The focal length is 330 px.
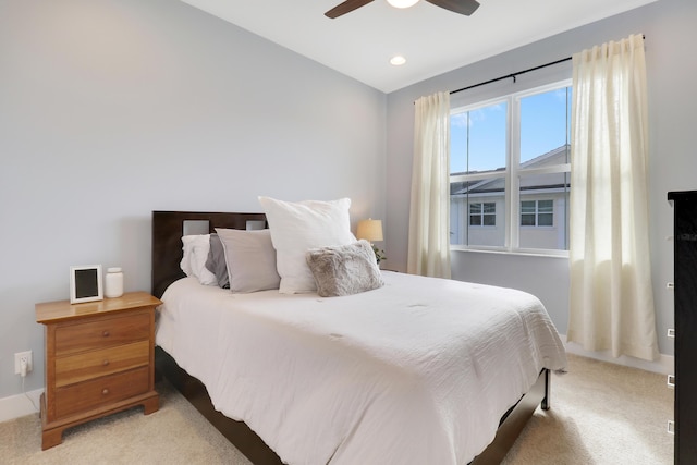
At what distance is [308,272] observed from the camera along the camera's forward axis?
199cm

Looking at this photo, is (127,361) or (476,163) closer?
(127,361)

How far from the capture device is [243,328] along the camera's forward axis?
1.46 meters

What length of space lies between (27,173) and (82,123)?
1.34 feet

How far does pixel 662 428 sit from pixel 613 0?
2.81 meters

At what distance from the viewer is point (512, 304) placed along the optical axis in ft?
5.43

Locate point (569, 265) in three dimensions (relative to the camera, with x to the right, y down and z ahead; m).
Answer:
(1.86, 0.28, 2.79)

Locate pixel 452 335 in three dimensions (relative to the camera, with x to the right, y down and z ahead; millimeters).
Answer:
(375, 373, 1192)

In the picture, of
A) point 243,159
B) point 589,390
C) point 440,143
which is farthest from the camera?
point 440,143

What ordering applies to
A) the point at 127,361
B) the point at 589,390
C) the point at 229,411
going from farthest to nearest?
1. the point at 589,390
2. the point at 127,361
3. the point at 229,411

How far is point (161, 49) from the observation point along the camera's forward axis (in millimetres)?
2299

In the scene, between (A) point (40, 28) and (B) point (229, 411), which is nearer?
(B) point (229, 411)

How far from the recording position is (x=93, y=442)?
1626mm

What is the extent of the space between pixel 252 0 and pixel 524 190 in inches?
111

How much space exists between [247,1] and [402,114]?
210 centimetres

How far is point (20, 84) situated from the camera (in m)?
1.82

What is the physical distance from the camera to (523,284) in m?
3.10

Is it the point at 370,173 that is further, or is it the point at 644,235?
the point at 370,173

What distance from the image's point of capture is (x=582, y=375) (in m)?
2.37

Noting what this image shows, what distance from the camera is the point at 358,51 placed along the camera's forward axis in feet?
10.3

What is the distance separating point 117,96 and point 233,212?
3.48ft

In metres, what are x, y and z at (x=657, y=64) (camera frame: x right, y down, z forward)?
(2.23, -1.21, 2.39)

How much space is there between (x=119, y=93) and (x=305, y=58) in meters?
1.71
